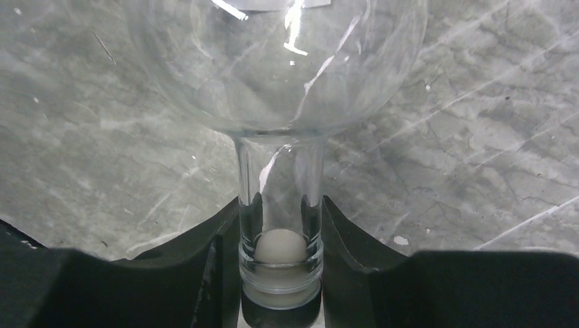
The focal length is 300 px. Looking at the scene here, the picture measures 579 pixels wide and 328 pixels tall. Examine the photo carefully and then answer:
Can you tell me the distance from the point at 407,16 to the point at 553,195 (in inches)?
4.65

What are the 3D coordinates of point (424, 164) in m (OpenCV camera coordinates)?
(0.067, 0.001, 0.153)

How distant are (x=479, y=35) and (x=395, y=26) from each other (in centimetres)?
3.9

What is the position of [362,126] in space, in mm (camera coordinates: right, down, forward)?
(35, -18, 151)

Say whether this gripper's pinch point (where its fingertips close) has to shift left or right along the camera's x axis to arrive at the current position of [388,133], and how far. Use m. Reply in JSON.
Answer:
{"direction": "right", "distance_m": 0.054}

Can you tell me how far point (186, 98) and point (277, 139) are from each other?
0.171 ft

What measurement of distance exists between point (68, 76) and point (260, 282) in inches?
5.97

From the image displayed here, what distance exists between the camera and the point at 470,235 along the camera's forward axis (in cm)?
15.9

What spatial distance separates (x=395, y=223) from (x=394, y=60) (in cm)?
8.4

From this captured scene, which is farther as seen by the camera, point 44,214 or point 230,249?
point 44,214

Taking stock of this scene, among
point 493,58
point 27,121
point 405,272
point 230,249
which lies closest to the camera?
point 405,272

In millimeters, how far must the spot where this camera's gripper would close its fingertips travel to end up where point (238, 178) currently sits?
30

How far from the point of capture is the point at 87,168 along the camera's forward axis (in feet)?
0.55

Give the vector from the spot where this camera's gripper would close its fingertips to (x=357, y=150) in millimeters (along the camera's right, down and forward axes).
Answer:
(38, -25, 5)

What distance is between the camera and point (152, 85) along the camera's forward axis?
0.15 meters

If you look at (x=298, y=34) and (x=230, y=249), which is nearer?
(x=230, y=249)

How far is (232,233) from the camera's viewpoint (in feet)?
0.33

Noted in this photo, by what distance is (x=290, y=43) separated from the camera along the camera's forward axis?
143mm

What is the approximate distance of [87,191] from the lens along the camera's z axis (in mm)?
172

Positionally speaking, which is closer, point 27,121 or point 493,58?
point 493,58

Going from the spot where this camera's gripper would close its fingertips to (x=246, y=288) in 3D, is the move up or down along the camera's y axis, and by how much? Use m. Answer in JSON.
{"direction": "down", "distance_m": 0.024}

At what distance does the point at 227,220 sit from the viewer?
0.10 metres

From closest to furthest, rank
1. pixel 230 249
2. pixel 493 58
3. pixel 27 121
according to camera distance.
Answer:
pixel 230 249 < pixel 493 58 < pixel 27 121

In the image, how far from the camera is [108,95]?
0.16 metres

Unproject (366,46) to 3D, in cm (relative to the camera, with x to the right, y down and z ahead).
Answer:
(3.4, -5.6, 14.1)

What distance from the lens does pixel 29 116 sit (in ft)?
0.54

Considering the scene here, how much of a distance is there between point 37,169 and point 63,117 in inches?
1.48
